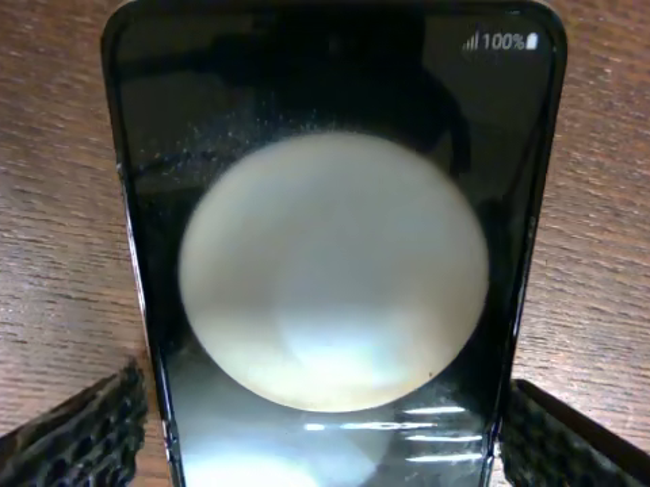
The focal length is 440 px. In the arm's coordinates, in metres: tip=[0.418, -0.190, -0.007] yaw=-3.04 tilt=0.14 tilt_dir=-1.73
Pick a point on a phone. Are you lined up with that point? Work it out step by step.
Phone: at (329, 257)
Where the gripper would land: (326, 399)
Offset right in the picture ~ -0.001 m
Offset up in the picture ~ 0.034 m
Picture right, in the arm's axes = (cos(yaw), sin(yaw)) = (cos(-3.04), sin(-3.04)) = (-0.995, -0.101)
Picture up, in the arm's axes = (-sin(yaw), cos(yaw)) = (0.101, -0.995)
Move = offset right * picture right + offset up * picture up = -0.001 * (-0.995, -0.101) + 0.034 * (0.101, -0.995) = (0.004, -0.034) m
New position = tip + move = (0.418, -0.190) + (0.004, -0.034) = (0.422, -0.224) m
Length of the move = sqrt(0.004**2 + (-0.034)**2) = 0.034 m
Lined up (within 0.02 m)? 0.034 >= 0.02, so no
